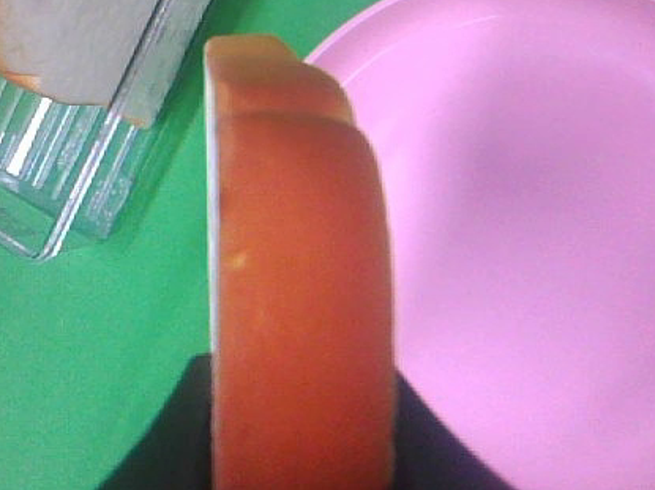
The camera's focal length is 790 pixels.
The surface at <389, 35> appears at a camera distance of 31 cm.
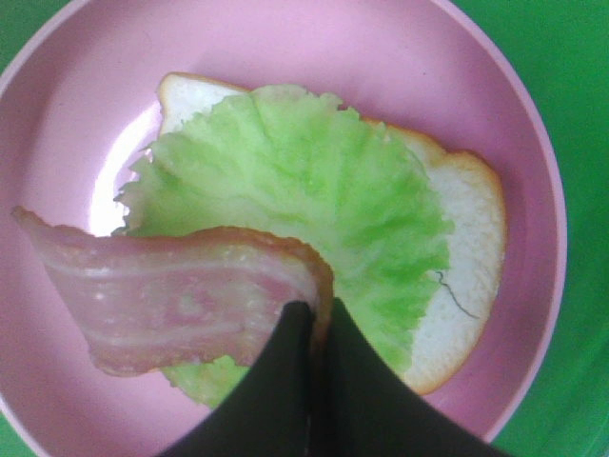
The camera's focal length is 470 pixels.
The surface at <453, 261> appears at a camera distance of 17 cm.
